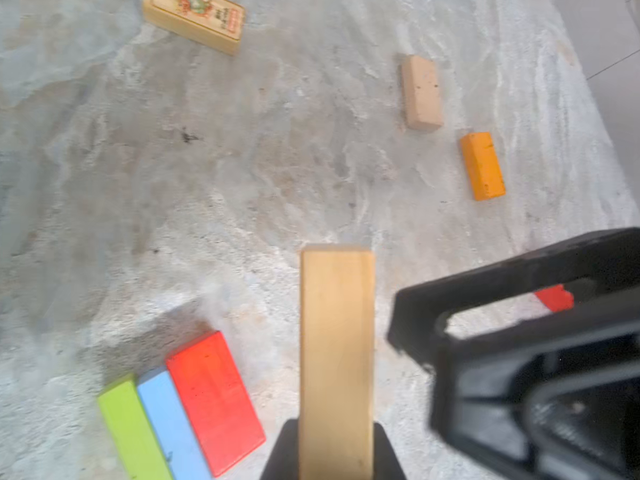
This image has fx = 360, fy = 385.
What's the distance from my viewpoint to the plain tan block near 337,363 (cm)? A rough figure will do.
7 cm

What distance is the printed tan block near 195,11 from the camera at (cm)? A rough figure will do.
23 cm

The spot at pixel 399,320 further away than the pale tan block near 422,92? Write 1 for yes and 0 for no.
0

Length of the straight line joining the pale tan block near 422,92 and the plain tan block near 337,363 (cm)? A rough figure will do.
29 cm

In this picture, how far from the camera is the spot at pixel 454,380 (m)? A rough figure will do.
0.06 m

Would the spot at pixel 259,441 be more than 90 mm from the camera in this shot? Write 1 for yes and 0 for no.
1

